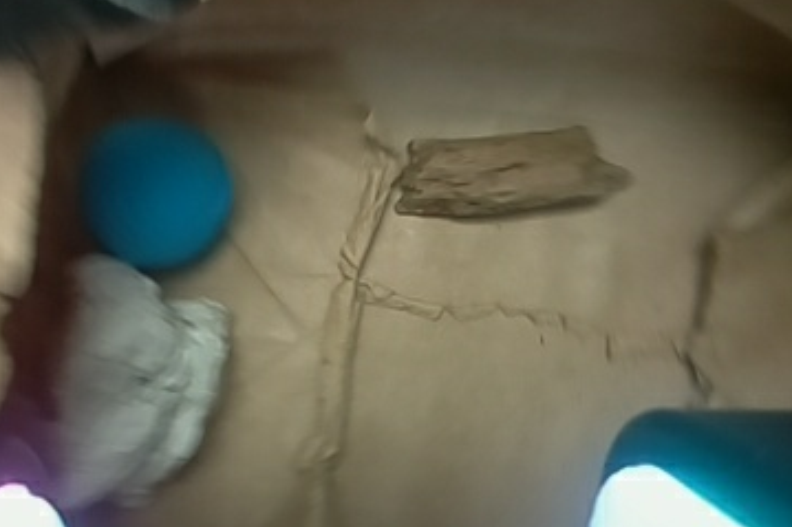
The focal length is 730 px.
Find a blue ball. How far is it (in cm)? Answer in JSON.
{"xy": [155, 173], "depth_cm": 19.3}
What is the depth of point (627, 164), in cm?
21.1
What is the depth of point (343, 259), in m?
0.213
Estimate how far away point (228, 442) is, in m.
0.211
